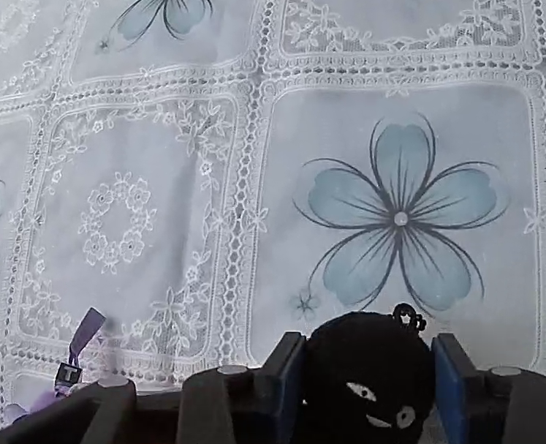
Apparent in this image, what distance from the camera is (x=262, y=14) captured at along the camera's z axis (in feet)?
0.84

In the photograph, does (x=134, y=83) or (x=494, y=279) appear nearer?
(x=494, y=279)

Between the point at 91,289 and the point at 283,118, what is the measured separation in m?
0.12

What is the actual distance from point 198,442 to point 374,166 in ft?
0.53

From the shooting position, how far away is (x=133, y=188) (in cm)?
25.3

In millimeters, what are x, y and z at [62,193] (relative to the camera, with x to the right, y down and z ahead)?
(-109, -14, 268)

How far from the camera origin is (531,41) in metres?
0.21

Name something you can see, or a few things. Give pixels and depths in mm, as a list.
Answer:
- black plush toy [366, 394]: 128 mm

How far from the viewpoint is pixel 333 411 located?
0.13 m

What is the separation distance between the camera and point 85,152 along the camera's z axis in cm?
27.0

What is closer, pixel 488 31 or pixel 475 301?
pixel 475 301

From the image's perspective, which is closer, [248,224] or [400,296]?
[400,296]

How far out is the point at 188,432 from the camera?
79 mm

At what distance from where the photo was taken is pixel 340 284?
0.687 ft

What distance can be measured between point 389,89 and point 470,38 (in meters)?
0.04

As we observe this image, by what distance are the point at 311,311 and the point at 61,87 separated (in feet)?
0.64

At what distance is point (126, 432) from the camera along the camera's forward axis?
85 mm

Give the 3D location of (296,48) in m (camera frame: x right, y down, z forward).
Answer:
(0.009, -0.080, 0.245)
